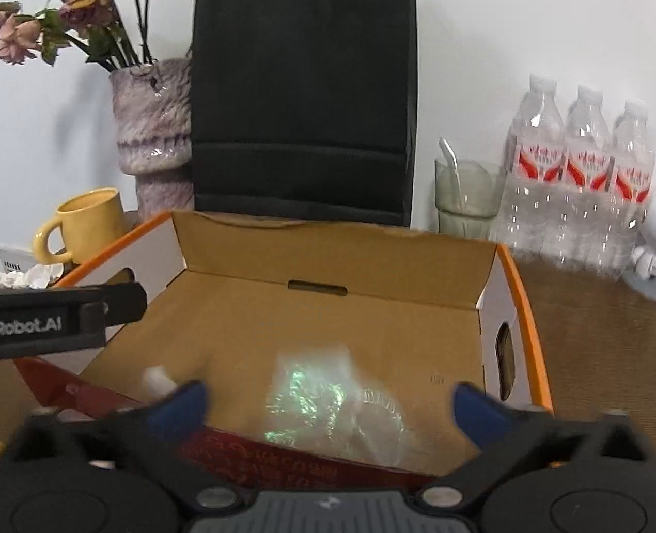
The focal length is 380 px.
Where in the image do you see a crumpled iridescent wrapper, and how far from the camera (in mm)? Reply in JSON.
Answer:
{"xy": [330, 401], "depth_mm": 249}

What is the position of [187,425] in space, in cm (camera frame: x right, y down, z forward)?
(-4.5, 4.9, 10.8)

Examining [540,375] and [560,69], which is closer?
[540,375]

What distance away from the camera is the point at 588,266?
41.4 cm

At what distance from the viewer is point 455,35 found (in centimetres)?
38.2

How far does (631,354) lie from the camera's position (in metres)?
0.273

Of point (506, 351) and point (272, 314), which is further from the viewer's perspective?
point (272, 314)

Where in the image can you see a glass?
(467,194)

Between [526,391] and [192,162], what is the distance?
0.419m

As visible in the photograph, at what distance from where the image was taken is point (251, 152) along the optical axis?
40.9 cm

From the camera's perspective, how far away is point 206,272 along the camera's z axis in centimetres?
39.9

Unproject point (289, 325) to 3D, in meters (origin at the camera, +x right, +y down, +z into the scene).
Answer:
(-0.033, 0.050, 0.324)

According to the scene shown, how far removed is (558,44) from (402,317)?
0.376 metres

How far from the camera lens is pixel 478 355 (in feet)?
0.929

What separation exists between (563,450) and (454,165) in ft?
1.377

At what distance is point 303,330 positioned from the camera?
31.8cm

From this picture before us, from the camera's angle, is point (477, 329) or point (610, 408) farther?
point (477, 329)

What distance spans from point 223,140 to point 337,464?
37.7 cm

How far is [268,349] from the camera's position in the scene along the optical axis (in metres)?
0.295
